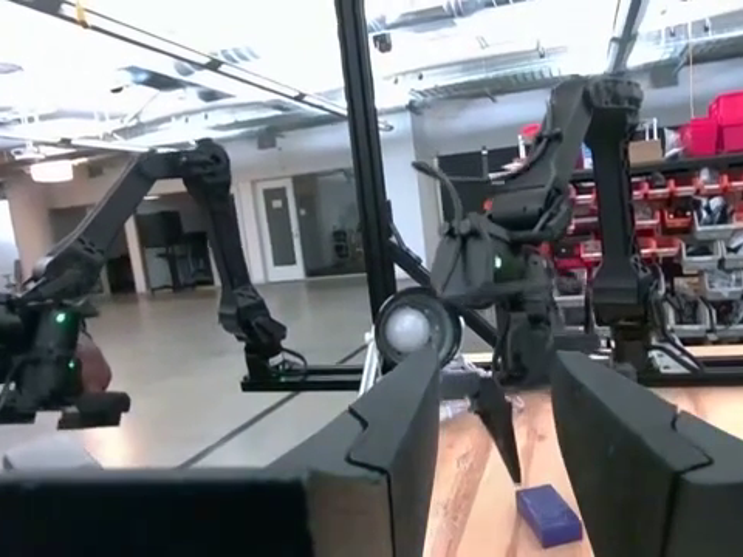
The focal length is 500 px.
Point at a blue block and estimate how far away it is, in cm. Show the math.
Position in the image: (547, 512)
Opposite edges: (531, 528), (565, 504)
Apparent size = √((565 − 531)² + (528 − 504)²) = 42 px
True size ≈ 3.6 cm
Depth = focal length × true size ÷ apparent size = 500 × 3.6 ÷ 42 = 42.9 cm
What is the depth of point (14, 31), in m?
3.529
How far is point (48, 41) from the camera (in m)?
3.701
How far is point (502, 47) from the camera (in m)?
4.728
